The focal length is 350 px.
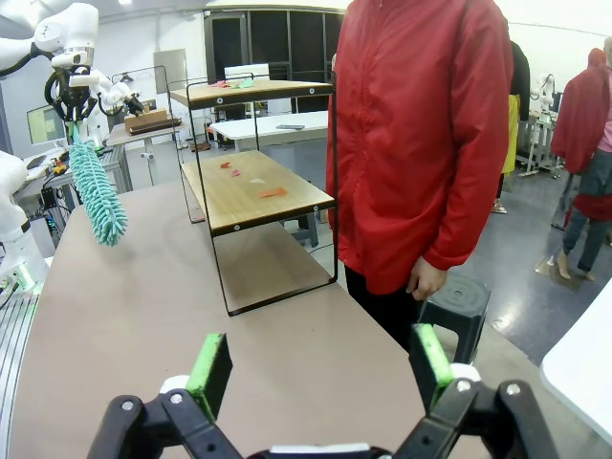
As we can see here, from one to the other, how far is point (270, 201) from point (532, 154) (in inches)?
159.19

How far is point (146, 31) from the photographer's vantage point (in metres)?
4.870

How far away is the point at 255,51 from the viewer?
20.457 feet

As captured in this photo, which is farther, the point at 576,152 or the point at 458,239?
the point at 576,152

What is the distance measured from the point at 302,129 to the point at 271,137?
0.210 m

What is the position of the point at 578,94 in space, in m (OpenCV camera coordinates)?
(1.494, -0.794, 1.338)

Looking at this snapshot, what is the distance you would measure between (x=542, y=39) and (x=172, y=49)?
649.4cm

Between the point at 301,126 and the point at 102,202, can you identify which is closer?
the point at 102,202

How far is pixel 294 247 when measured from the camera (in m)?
0.745

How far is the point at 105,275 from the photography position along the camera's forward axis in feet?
2.169

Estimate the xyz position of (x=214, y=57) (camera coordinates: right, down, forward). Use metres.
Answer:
(-1.761, -3.488, 5.852)

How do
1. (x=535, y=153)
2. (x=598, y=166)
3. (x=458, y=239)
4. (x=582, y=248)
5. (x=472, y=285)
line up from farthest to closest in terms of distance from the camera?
(x=535, y=153), (x=582, y=248), (x=598, y=166), (x=472, y=285), (x=458, y=239)

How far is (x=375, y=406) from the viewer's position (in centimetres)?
38.8

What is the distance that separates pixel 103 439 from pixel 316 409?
0.359 meters

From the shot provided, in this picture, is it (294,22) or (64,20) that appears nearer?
(64,20)

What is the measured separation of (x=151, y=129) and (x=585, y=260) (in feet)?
9.965

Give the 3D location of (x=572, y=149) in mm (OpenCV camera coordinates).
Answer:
(1502, -502, 1480)

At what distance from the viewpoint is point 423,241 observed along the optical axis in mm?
628

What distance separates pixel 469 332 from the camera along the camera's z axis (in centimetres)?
113.3

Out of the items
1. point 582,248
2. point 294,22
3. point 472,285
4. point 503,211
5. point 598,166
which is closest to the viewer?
point 472,285

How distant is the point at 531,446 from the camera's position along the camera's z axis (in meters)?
0.067

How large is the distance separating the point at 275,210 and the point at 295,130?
160.0cm

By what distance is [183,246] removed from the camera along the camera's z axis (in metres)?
0.761
